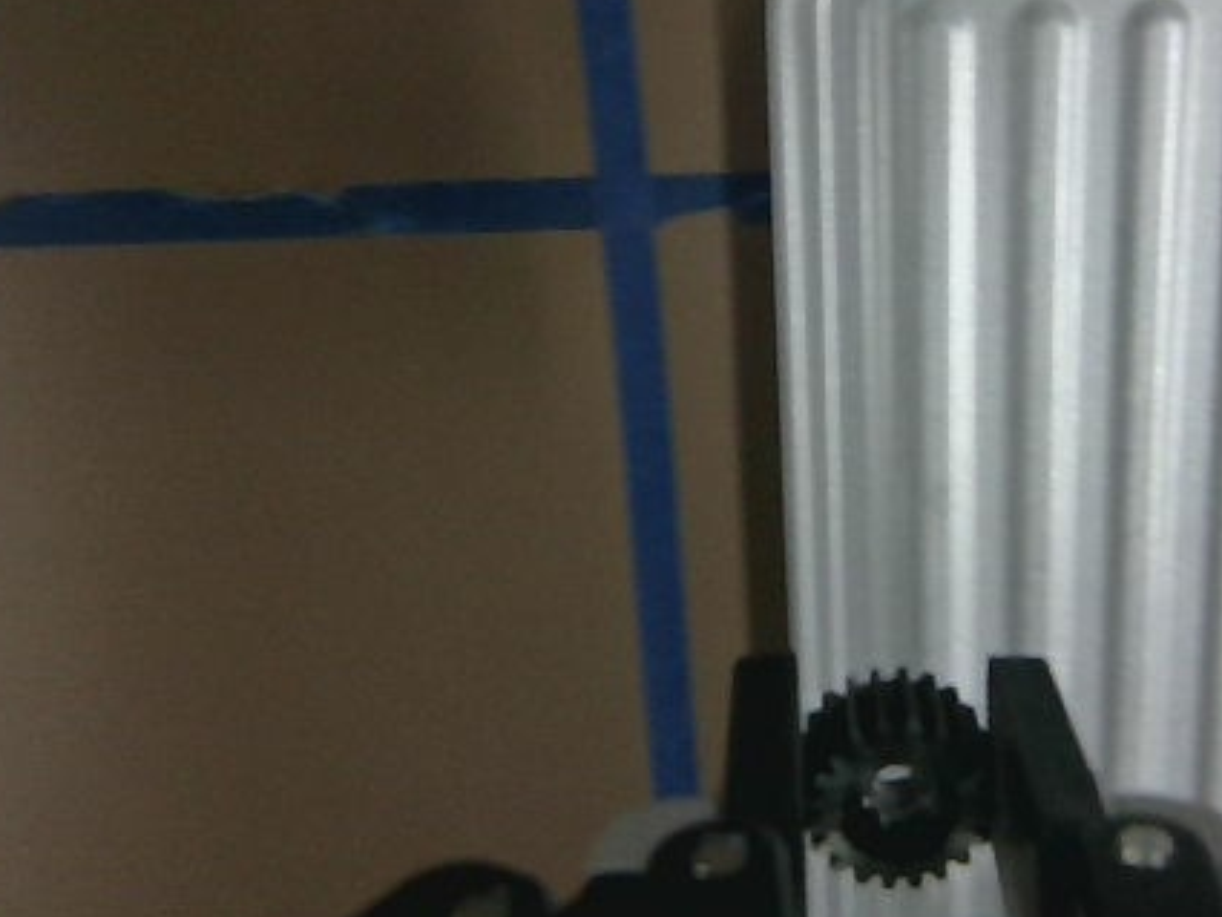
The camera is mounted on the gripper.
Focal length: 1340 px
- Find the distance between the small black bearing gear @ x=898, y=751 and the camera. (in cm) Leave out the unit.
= 14.5
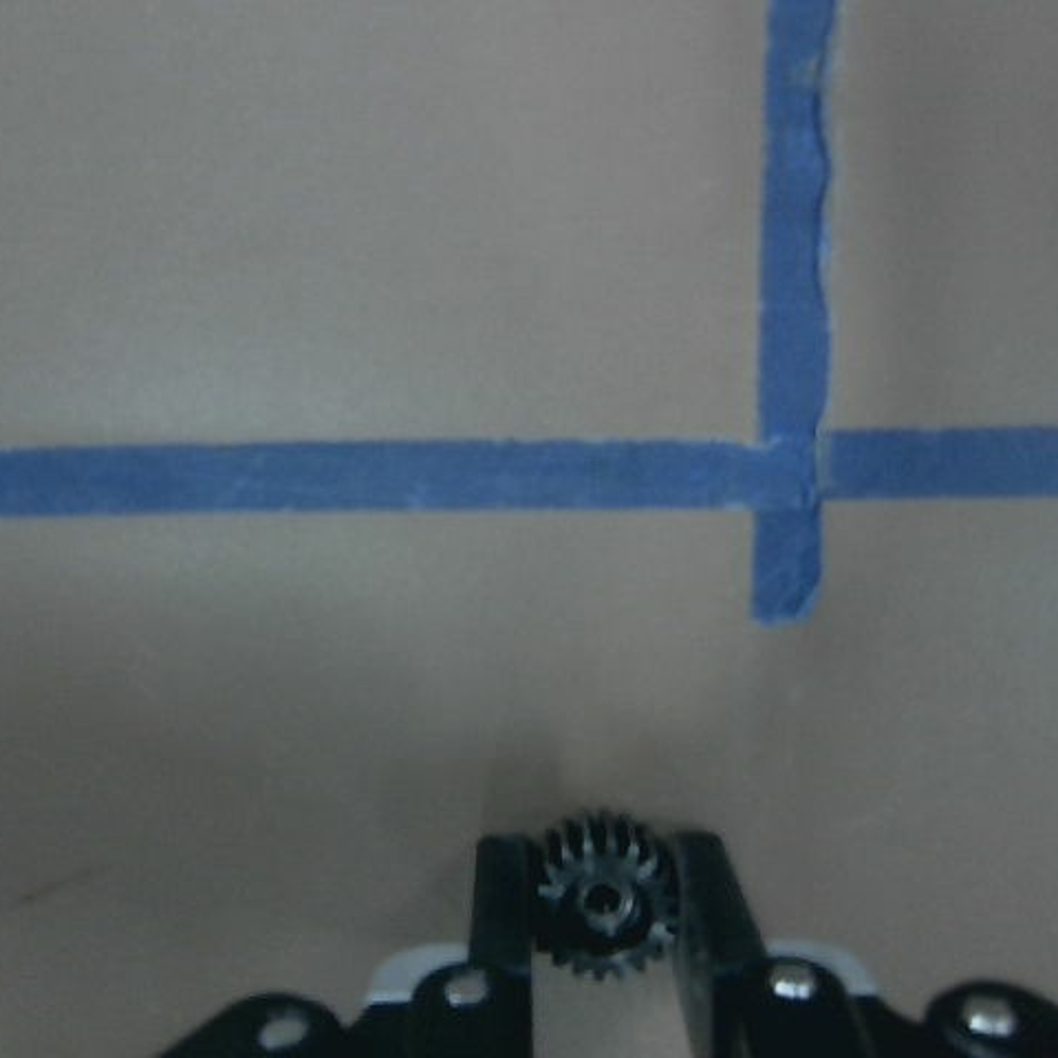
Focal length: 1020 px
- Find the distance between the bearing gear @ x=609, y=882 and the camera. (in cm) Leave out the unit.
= 14.3
